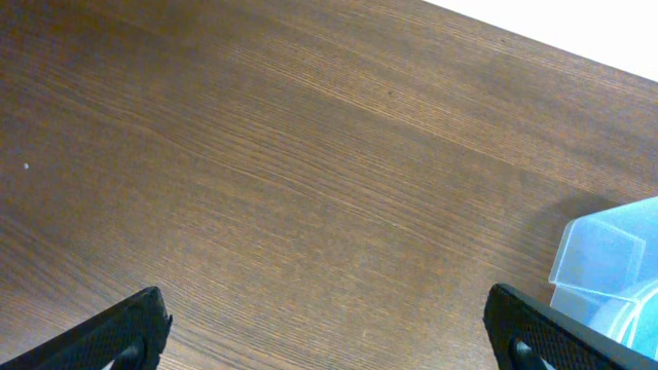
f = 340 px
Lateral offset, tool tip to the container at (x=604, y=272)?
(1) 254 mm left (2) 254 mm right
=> 2
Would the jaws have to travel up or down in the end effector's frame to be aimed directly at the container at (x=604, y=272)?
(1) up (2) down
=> 2
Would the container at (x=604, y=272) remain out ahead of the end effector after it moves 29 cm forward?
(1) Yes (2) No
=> 2
